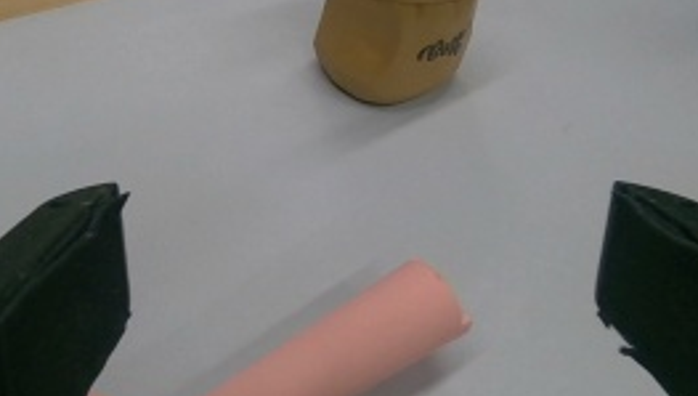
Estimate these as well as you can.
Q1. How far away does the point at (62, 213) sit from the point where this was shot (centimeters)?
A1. 7.8 cm

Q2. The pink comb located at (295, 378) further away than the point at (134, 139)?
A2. no

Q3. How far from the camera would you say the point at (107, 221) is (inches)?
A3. 3.2 in

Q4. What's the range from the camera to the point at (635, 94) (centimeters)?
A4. 35.1 cm

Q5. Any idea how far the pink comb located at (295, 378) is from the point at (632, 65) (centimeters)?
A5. 31.5 cm

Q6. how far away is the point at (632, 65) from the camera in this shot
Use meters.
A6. 0.376 m

